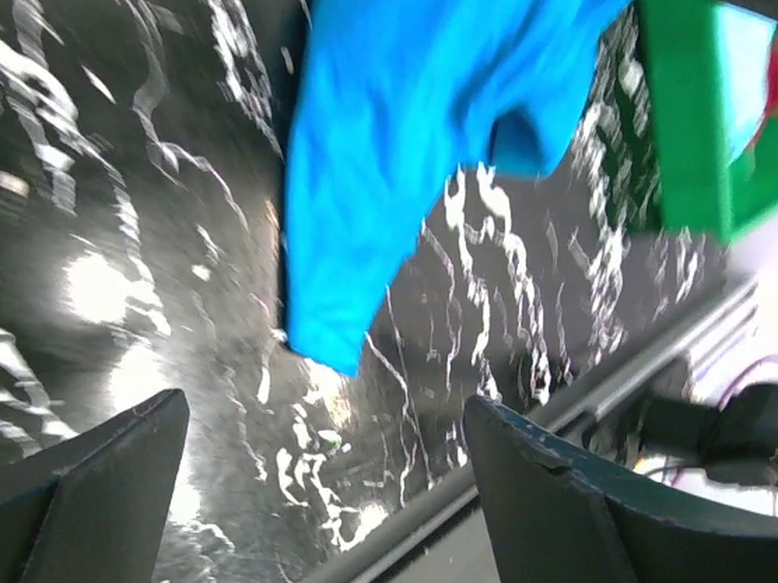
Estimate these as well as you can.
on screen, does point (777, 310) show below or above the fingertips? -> Point (777, 310) appears above the fingertips in the image.
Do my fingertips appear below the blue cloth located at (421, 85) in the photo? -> Yes.
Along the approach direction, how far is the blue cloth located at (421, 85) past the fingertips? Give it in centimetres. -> That'd be 18.8 centimetres.
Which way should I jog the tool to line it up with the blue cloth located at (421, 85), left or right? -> Right for the blue cloth located at (421, 85).
